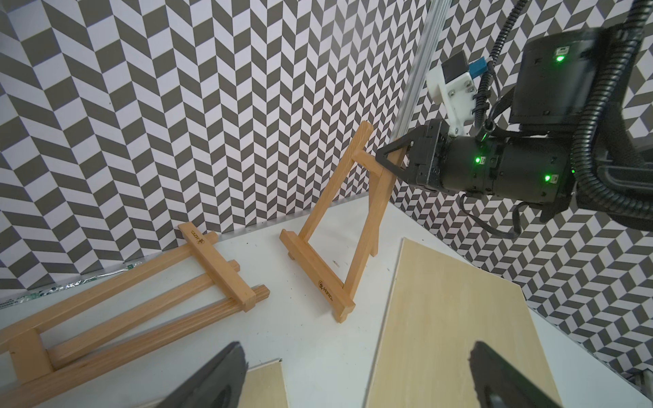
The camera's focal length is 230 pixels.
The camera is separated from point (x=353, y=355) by 34 cm.
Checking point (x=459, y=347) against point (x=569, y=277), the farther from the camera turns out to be point (x=569, y=277).
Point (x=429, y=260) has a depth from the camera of 55 cm.
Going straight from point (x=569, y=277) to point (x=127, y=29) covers 87 cm.
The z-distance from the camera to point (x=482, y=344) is 9 cm.
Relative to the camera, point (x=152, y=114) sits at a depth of 32 cm.
